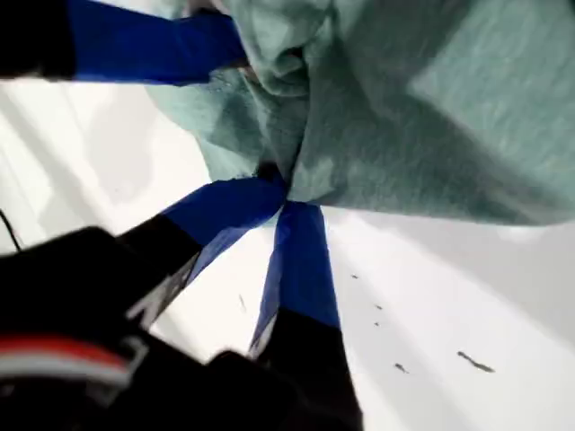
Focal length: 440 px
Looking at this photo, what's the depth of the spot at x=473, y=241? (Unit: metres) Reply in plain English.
0.138 m or so.
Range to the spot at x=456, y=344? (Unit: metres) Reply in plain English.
It's about 0.165 m away.
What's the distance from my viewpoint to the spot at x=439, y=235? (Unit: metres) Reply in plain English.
Around 0.144 m.
